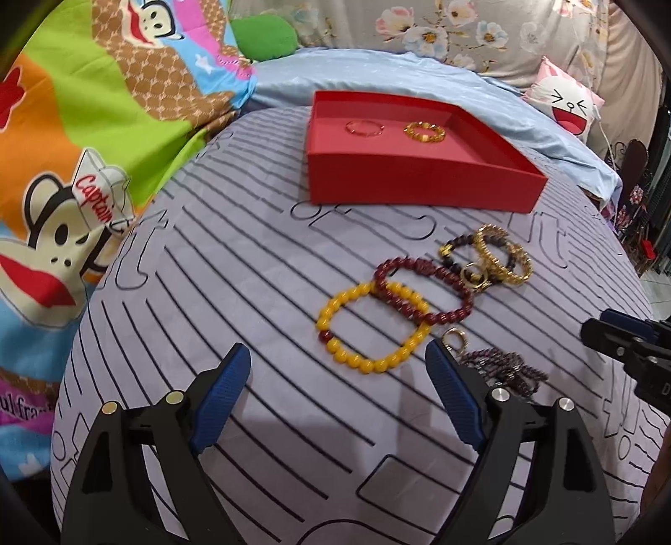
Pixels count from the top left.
Give me the depth of pixel (178, 263). Answer: 17.2 centimeters
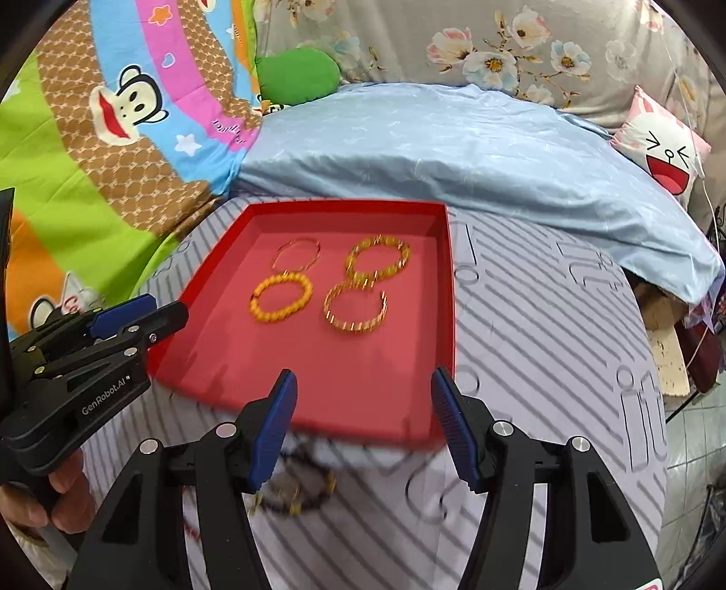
Give me the depth of pixel (281, 208). Answer: 31.8 centimeters
